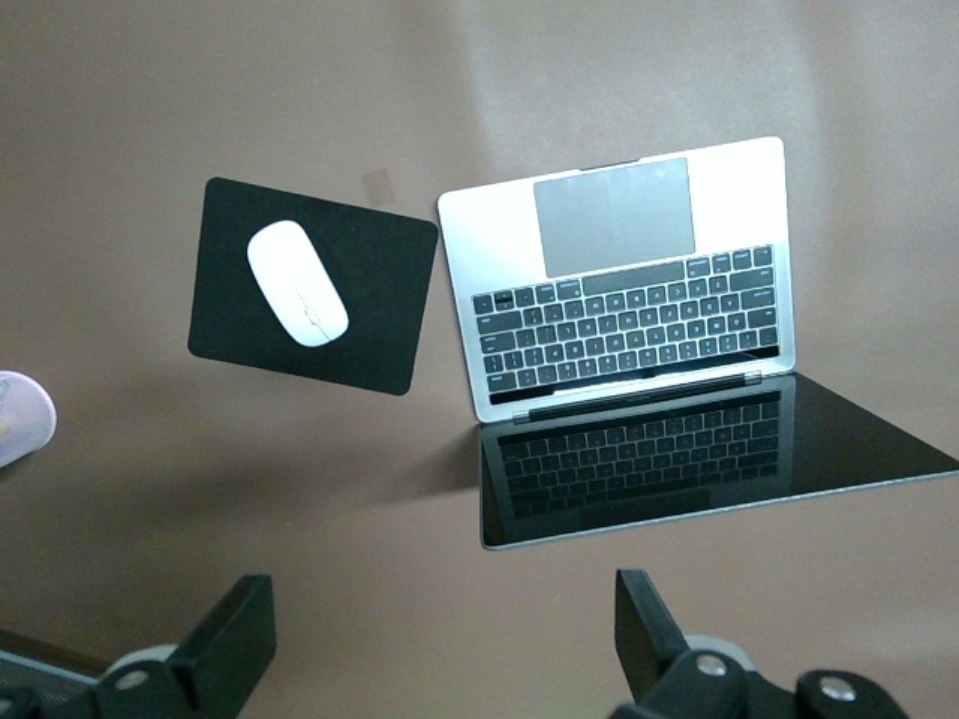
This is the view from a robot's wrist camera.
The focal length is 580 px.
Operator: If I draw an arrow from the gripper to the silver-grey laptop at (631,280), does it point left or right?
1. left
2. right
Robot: 2
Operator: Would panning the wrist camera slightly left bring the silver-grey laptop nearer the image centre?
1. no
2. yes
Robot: 1
